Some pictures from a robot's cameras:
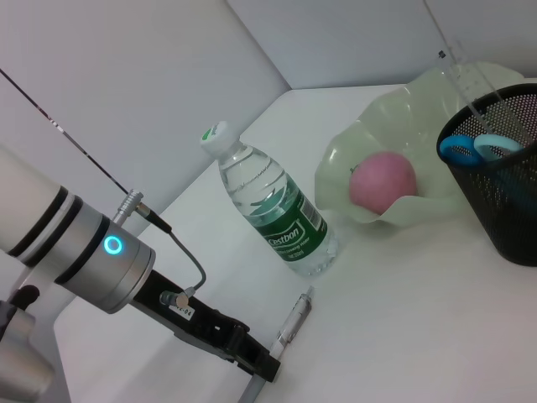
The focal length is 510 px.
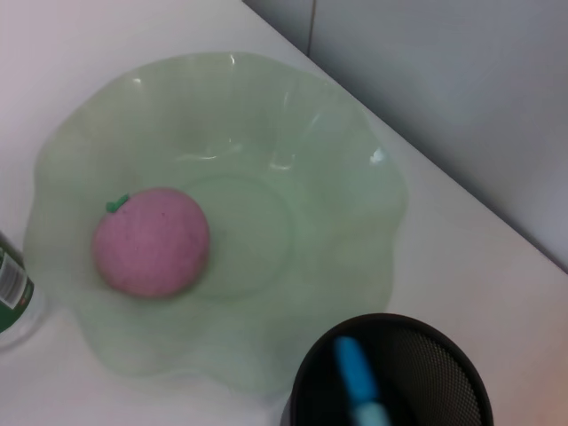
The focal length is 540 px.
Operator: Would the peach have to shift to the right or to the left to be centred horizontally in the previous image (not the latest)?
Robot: Left
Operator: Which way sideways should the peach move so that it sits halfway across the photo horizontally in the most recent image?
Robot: Right
